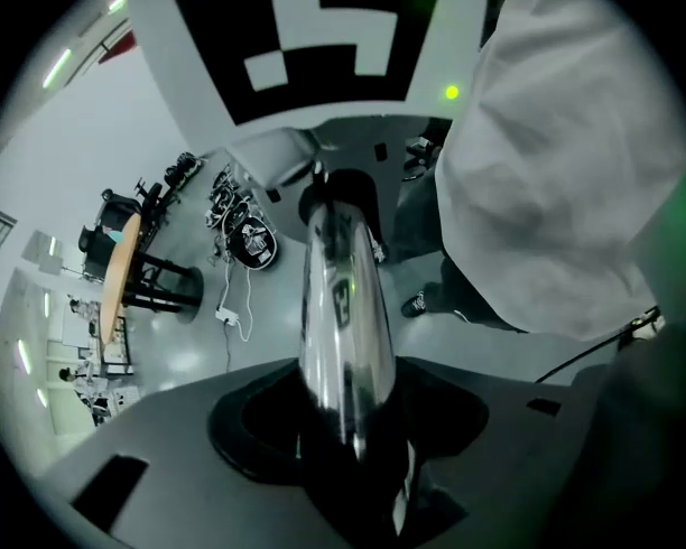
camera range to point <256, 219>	117.0 cm
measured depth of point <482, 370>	71.2 cm
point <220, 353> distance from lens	108.3 cm
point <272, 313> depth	107.7 cm
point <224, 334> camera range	111.6 cm
